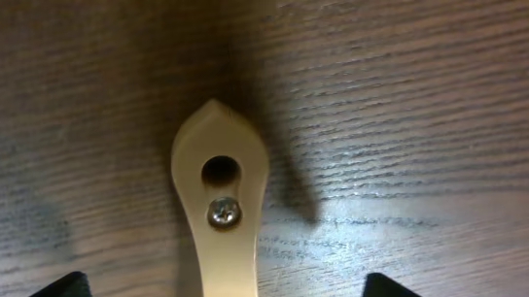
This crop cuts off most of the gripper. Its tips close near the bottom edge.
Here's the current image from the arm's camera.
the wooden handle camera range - 8.6 cm.
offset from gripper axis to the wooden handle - 0.1 cm left / 3.9 cm up.
